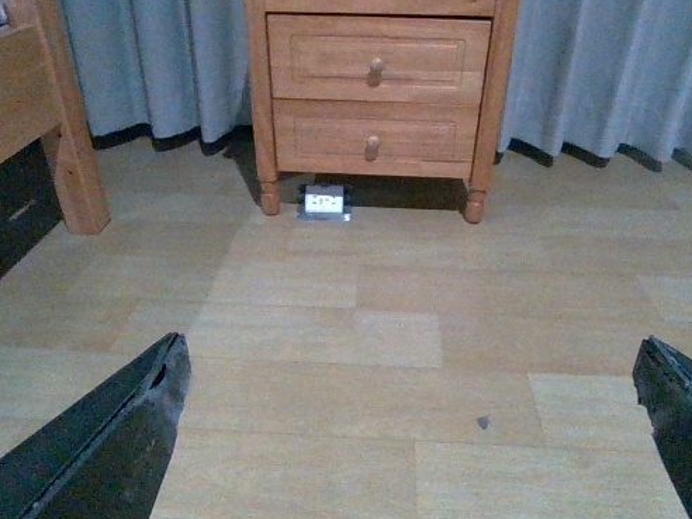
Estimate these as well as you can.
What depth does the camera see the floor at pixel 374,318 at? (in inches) 35.8 inches or so.
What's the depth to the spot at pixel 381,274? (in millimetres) About 1010 millimetres.
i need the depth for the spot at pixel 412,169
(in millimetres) Somewhere near 1047 millimetres.
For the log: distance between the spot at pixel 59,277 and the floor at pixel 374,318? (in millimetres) It comes to 570 millimetres.
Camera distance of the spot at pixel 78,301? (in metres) I'd say 0.951 metres.
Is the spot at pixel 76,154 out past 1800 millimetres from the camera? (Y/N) N
